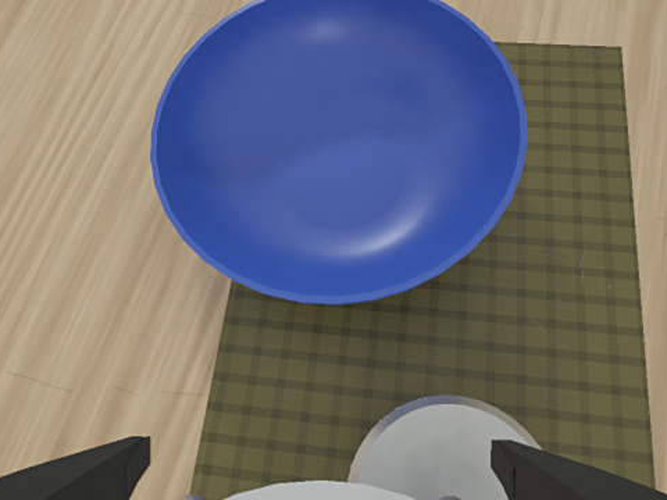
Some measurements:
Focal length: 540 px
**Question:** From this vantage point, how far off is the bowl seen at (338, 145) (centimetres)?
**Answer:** Estimated at 30.7 cm.

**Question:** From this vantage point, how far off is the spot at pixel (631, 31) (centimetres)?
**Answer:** Estimated at 32.4 cm.

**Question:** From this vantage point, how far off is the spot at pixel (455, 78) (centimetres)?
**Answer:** Estimated at 29.0 cm.

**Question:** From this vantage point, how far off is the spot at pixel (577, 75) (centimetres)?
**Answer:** Estimated at 31.5 cm.

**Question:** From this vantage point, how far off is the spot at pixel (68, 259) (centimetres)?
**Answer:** Estimated at 30.2 cm.

